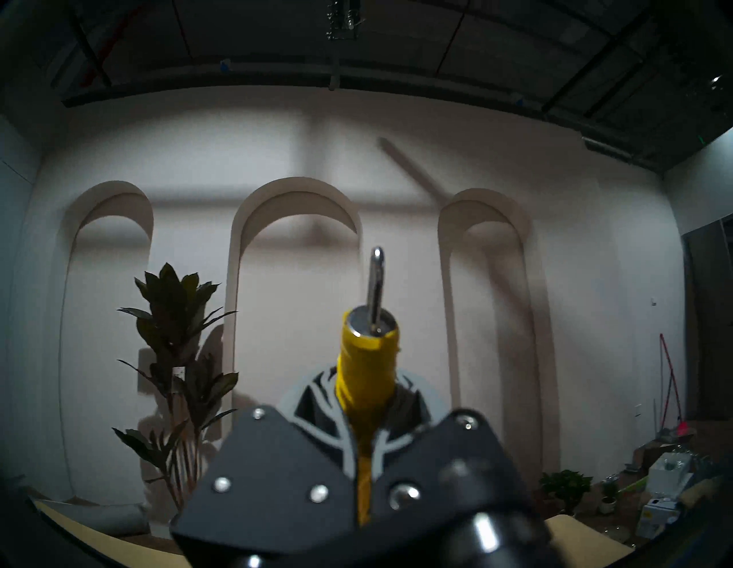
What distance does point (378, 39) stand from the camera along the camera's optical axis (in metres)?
2.986

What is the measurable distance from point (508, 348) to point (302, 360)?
1407mm

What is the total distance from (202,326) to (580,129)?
3.564 metres

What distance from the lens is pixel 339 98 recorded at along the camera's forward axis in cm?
192.6

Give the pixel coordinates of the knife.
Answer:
(366,365)

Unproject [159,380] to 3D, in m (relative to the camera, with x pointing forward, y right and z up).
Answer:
(1.258, -1.013, -0.479)

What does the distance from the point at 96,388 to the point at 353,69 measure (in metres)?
2.875

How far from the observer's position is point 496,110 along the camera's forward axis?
2.128 m

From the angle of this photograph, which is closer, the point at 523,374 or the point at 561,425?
the point at 561,425

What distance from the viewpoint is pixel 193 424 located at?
1283mm

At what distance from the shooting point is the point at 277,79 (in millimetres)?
1915

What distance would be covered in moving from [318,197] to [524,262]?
1609 millimetres

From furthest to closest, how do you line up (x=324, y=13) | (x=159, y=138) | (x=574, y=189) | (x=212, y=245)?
(x=324, y=13) → (x=574, y=189) → (x=159, y=138) → (x=212, y=245)

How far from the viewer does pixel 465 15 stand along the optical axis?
8.637ft

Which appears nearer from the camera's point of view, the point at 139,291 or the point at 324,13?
the point at 139,291

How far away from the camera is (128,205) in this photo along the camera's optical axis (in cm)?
171.9

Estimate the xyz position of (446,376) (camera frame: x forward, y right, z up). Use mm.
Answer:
(1587, 489, -539)

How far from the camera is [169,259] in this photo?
151.5 cm
